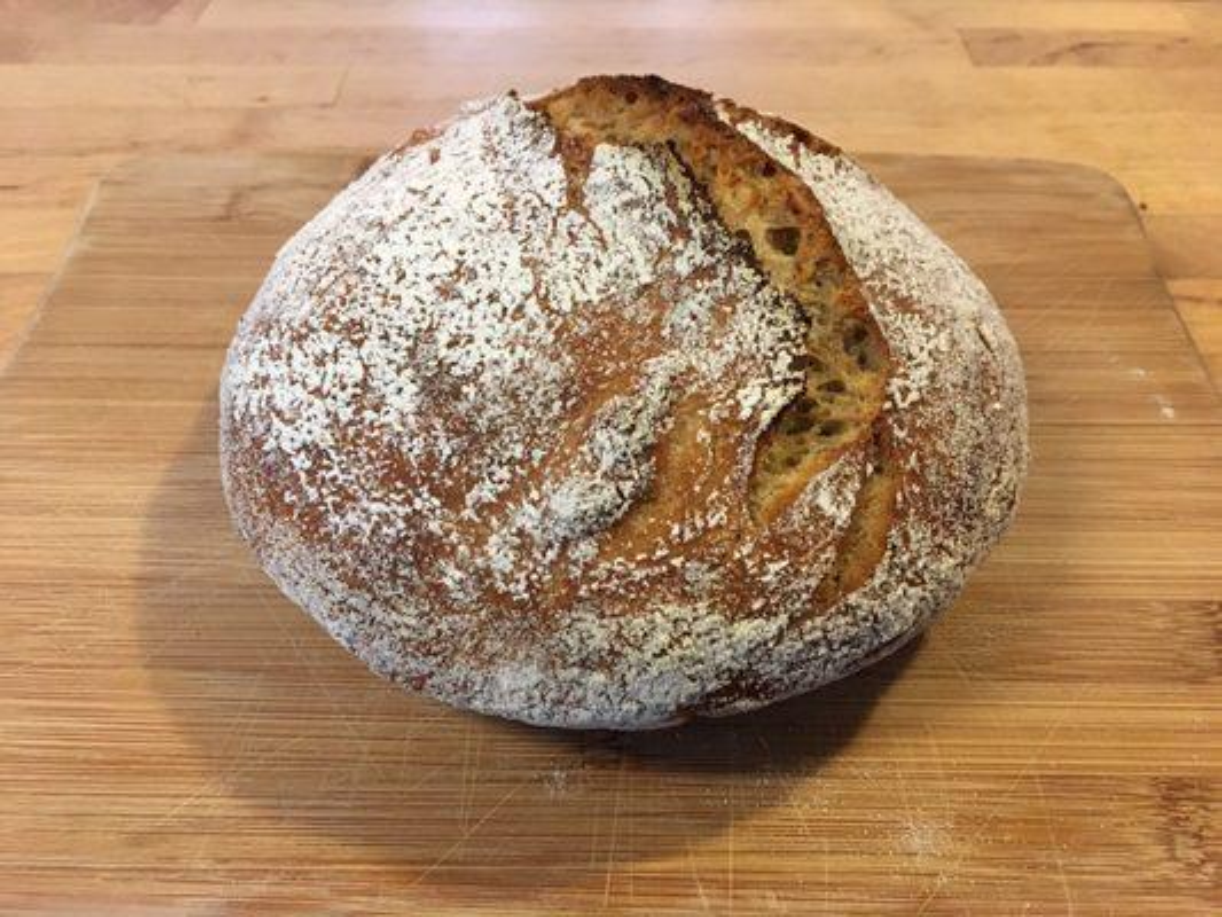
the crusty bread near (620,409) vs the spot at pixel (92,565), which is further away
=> spot at pixel (92,565)
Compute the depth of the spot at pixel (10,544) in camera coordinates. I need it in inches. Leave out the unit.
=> 24
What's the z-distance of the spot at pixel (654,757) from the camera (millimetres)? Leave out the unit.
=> 557
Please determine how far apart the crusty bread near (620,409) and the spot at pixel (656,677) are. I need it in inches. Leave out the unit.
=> 3
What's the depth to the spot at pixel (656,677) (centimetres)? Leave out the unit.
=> 51
